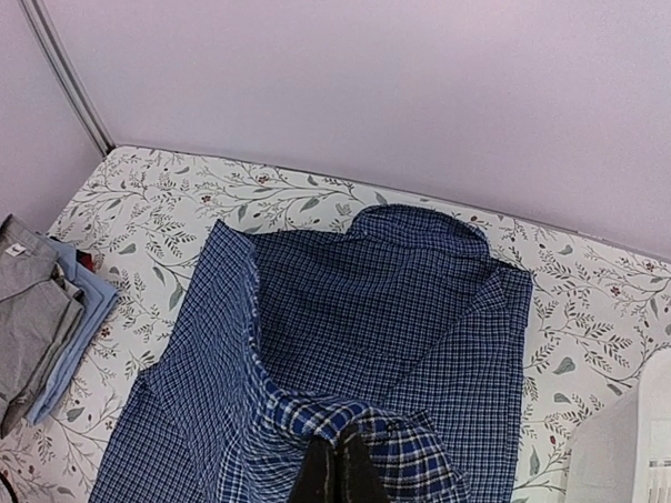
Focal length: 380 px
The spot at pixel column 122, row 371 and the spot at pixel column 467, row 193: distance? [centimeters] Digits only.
51.5

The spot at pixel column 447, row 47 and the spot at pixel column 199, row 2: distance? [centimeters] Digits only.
30.6

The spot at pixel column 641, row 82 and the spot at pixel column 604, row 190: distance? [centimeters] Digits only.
16.2

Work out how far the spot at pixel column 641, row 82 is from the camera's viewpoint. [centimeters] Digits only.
28.2

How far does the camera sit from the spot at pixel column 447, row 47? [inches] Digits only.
13.8

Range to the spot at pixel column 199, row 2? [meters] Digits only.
0.383

